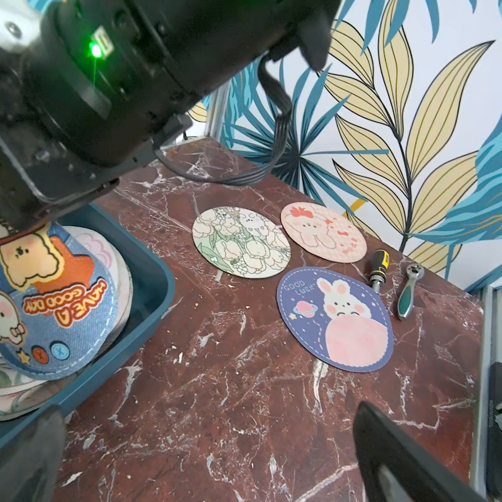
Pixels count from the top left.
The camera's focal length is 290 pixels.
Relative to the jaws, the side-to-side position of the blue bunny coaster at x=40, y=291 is 10.9 centimeters left.
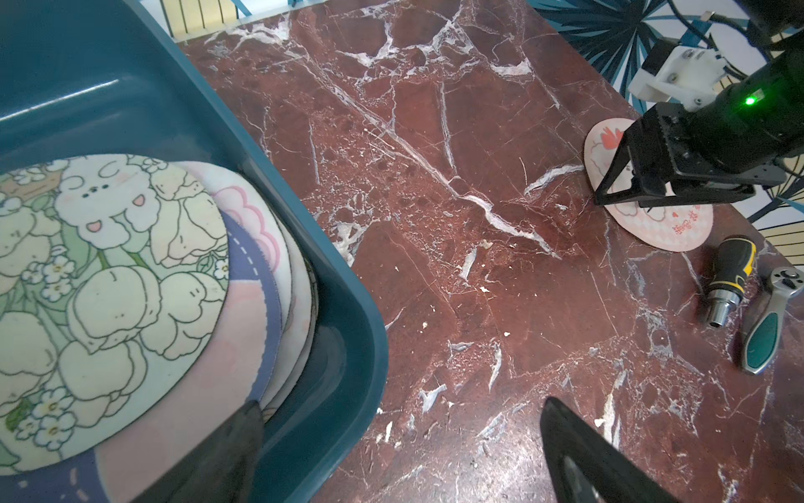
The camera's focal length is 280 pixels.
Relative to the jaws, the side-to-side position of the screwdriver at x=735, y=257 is 36.4 centimeters right.
